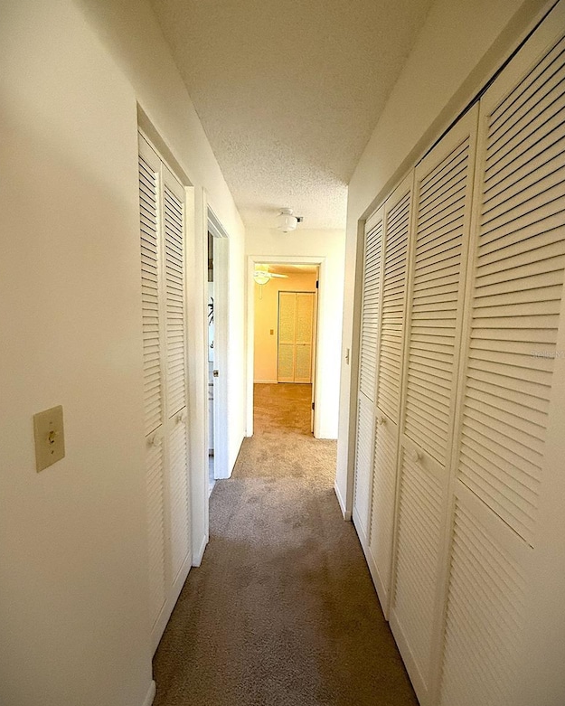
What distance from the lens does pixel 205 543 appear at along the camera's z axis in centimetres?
183

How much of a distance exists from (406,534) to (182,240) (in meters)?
1.64

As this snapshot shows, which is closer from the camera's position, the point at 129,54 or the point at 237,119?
the point at 129,54

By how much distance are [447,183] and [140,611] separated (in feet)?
5.73

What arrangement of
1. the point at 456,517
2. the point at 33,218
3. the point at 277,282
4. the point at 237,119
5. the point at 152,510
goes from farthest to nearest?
the point at 277,282 → the point at 237,119 → the point at 152,510 → the point at 456,517 → the point at 33,218

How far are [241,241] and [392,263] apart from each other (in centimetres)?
209

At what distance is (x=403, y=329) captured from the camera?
130 centimetres

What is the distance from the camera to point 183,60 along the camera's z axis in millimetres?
1198

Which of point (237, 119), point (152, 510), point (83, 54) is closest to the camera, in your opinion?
point (83, 54)

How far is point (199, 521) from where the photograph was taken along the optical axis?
1.70m

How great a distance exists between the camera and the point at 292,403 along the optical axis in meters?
5.10

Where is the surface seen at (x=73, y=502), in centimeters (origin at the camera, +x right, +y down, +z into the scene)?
(-47, 34, 69)

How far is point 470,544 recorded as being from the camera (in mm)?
806

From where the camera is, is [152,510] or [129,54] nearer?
[129,54]

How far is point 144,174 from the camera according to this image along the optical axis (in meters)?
1.07

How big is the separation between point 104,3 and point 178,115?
0.53 m

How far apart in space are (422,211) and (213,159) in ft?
4.52

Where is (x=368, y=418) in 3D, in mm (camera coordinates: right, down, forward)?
(526, 402, 1829)

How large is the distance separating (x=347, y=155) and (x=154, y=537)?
7.40 ft

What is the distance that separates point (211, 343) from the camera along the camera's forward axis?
277 centimetres

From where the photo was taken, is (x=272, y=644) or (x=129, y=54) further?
(x=272, y=644)

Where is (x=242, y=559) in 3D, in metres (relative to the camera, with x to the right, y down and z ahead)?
(-0.23, 1.20, 1.75)

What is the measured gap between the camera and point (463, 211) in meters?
0.89
